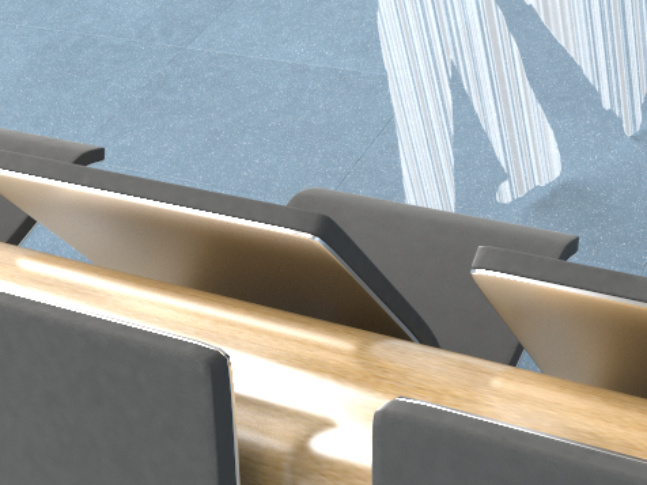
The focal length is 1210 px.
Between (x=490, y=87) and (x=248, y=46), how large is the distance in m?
1.11

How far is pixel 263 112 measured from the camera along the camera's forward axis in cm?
300

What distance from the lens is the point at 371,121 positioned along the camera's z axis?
2.86 metres

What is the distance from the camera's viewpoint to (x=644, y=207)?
2412 millimetres

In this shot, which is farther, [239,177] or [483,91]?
[239,177]

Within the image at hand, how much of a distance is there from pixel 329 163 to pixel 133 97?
69 centimetres

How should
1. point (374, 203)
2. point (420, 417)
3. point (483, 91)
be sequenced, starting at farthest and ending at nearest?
point (483, 91)
point (374, 203)
point (420, 417)

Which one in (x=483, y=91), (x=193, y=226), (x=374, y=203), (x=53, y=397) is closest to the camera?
(x=53, y=397)

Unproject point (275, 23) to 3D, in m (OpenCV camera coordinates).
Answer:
(-0.13, -0.60, 3.32)

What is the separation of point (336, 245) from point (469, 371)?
7.4 inches

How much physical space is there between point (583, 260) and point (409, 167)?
39 cm

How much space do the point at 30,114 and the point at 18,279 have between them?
1.92 meters

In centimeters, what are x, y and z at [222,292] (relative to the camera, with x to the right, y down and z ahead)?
(-13, 6, 154)

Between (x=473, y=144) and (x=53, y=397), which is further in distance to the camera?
(x=473, y=144)

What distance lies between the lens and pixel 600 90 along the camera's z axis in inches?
97.3

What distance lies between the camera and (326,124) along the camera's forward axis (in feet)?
9.51

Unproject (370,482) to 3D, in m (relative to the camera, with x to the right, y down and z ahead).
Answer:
(0.04, 0.22, 1.12)

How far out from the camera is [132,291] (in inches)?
53.4

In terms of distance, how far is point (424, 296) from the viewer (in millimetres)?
1800

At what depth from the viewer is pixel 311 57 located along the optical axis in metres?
3.14

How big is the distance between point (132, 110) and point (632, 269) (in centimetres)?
144

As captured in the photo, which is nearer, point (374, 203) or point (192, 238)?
point (192, 238)

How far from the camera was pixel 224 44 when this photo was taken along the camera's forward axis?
10.8 feet
